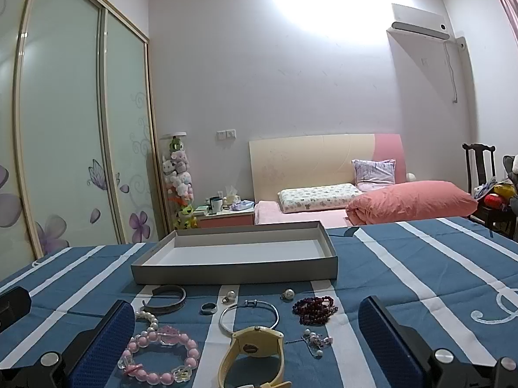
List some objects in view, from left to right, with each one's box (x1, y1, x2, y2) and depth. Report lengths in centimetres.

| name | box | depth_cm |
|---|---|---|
| pink bead bracelet | [118, 326, 200, 385] | 26.5 |
| gray rectangular tray | [131, 222, 338, 285] | 49.5 |
| black bangle | [143, 285, 186, 316] | 33.1 |
| silver ring | [200, 302, 218, 315] | 33.6 |
| pink blanket | [255, 201, 352, 228] | 208.6 |
| white patterned pillow | [278, 183, 362, 213] | 198.1 |
| dark red bead bracelet | [293, 296, 338, 326] | 29.3 |
| pink blanket | [346, 181, 478, 226] | 119.1 |
| white patterned pillow | [351, 159, 396, 184] | 218.2 |

